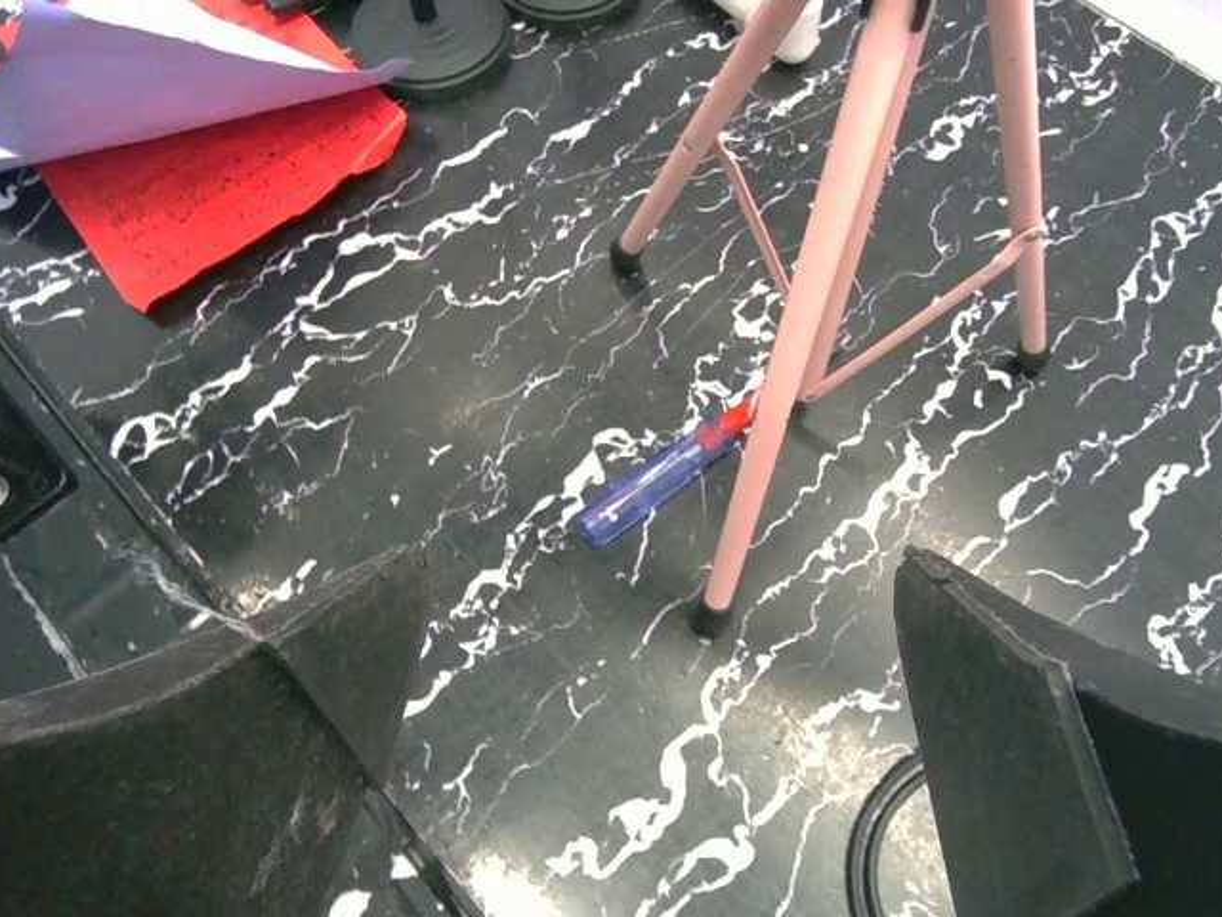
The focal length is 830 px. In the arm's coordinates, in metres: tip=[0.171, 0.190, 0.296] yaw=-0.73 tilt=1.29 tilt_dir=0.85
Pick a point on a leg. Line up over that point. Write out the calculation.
Leg: at (684, 151)
Where the gripper would land: (690, 736)
Error right in the image ≈ 0.001 m
Error up in the image ≈ 0.239 m
Image right, in the arm's axes = (cos(yaw), sin(yaw)) = (cos(-0.73), sin(-0.73)) = (0.745, -0.667)
Image up, in the arm's axes = (-sin(yaw), cos(yaw)) = (0.667, 0.745)
Move = error right · image right + error up · image up = 0.001 · (0.745, -0.667) + 0.239 · (0.667, 0.745) = (0.160, 0.177) m
Goal = tip + move = (0.171, 0.190) + (0.160, 0.177) = (0.331, 0.367) m
Length of the move = √(0.160² + 0.177²) = 0.239 m
Lined up before moving (within 0.02 m)? 0.239 ≥ 0.02, so no
